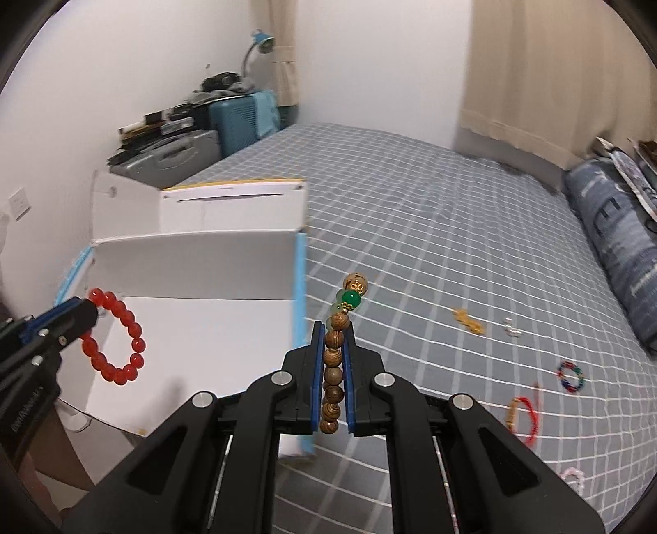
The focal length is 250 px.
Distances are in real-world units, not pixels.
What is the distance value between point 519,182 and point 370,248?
2.723ft

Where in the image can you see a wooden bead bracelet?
[334,362]

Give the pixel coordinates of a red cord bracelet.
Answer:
(524, 419)

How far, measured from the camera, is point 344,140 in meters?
1.00

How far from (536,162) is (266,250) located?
1.22m

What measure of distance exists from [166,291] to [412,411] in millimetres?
390

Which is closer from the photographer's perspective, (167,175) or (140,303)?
(140,303)

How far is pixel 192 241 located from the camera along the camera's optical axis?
0.28 metres

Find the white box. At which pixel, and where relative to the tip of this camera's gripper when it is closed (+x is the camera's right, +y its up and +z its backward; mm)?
(197, 329), offset (-192, -50, -178)

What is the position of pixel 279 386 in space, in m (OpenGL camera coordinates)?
(-0.017, -0.036, -0.069)

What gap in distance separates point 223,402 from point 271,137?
3.926 feet

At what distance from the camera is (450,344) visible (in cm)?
31.3

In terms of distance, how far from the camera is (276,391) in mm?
67

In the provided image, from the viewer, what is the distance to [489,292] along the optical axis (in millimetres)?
401

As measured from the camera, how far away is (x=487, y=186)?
78.9cm

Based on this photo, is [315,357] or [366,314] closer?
[315,357]

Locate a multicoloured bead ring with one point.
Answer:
(572, 377)

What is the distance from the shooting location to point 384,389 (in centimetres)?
6.9

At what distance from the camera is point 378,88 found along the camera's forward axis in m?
0.96

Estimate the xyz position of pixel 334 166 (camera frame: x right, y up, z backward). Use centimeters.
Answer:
(-0.5, 35.4, -83.9)

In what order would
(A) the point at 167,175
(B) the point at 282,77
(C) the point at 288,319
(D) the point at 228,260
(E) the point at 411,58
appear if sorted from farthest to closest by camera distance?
1. (B) the point at 282,77
2. (E) the point at 411,58
3. (A) the point at 167,175
4. (C) the point at 288,319
5. (D) the point at 228,260

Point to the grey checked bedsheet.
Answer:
[411, 214]

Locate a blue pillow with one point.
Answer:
(616, 247)
